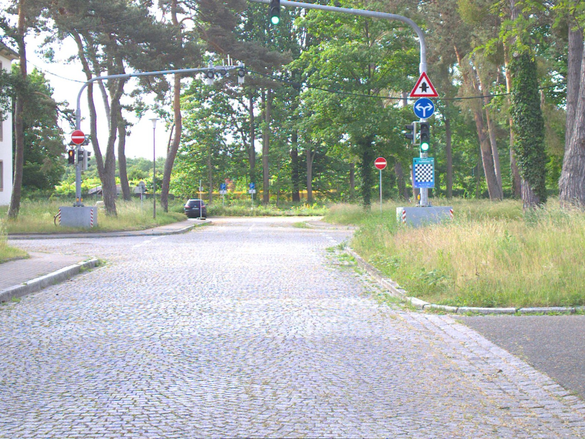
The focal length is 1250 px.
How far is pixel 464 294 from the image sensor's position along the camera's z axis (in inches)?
705

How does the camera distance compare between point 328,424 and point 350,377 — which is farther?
point 350,377

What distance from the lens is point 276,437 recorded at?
7793mm

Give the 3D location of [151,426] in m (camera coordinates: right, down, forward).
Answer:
(-0.91, 1.33, 8.09)

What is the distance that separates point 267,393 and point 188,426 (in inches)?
53.0

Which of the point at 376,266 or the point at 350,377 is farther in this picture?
the point at 376,266

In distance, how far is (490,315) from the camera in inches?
650

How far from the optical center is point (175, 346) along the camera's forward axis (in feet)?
40.5

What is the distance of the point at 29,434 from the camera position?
792 centimetres

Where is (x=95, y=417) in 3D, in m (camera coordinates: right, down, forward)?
(-1.33, 1.33, 8.43)

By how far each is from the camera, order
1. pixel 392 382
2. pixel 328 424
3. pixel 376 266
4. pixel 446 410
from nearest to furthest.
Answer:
1. pixel 328 424
2. pixel 446 410
3. pixel 392 382
4. pixel 376 266

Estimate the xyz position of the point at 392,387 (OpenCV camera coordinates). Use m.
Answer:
(0.80, 1.33, 10.00)

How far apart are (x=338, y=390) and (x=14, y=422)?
8.88ft

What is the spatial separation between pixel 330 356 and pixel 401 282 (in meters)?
9.84

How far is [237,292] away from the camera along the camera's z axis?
63.6ft

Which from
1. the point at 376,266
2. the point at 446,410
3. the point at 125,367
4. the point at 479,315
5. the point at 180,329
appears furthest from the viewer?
the point at 376,266

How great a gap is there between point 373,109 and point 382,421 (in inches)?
2184

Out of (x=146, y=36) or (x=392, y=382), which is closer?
(x=392, y=382)

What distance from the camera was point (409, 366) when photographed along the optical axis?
11294 mm

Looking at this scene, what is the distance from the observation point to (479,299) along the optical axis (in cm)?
1702

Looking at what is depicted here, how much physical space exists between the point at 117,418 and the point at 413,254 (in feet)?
48.8

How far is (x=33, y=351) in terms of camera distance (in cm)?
1238

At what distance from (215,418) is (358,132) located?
57.8 metres
